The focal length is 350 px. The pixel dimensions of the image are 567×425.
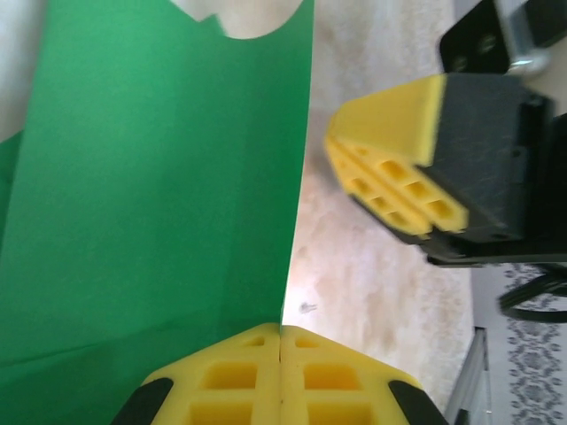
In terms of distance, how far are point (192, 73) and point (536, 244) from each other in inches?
5.08

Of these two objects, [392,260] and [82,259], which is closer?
[82,259]

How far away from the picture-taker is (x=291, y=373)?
0.07 metres

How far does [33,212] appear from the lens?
0.08 metres

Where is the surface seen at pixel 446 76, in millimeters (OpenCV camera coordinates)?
(51, -42, 104)

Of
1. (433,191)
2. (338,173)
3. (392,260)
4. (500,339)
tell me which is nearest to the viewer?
(433,191)

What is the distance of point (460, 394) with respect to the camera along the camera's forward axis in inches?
17.56

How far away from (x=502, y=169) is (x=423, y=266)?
0.807 ft

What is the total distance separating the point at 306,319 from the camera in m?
0.17

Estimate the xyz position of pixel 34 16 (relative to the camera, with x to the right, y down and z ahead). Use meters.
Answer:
(-0.059, -0.049, 0.084)

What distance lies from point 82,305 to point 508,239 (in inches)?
5.32

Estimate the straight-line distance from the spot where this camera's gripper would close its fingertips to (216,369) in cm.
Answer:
2.7

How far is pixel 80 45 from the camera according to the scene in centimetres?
9.1

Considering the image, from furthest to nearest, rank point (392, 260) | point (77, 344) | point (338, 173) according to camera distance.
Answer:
point (392, 260) → point (338, 173) → point (77, 344)

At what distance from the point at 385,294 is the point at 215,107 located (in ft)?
0.63

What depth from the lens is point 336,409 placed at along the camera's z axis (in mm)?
58

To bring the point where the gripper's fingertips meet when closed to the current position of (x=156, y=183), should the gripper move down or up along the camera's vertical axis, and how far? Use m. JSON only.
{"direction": "up", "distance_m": 0.044}

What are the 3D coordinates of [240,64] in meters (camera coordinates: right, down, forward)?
(-0.015, -0.061, 0.140)

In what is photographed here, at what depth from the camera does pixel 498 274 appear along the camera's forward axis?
0.59 metres

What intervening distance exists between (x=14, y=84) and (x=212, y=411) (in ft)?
0.28

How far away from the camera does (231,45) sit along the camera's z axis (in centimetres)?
13.7

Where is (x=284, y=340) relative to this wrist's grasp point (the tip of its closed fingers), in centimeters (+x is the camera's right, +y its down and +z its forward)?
(0.1, -0.6, -1.4)

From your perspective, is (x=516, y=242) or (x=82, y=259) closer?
(x=82, y=259)

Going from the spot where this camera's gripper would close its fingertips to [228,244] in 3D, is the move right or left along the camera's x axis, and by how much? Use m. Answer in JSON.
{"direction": "left", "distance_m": 0.019}

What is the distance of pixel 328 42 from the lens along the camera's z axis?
0.20 metres

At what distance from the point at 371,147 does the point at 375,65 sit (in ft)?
0.56

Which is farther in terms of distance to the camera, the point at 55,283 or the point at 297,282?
the point at 297,282
